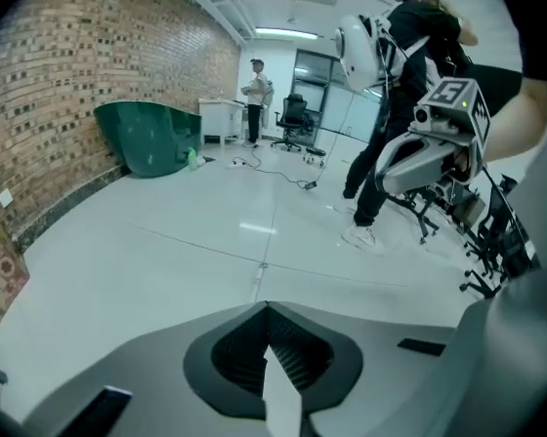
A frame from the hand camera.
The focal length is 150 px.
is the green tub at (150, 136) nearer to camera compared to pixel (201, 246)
No.
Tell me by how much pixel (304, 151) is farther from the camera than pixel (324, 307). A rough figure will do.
264 centimeters.
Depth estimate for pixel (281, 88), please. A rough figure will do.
316 centimeters.
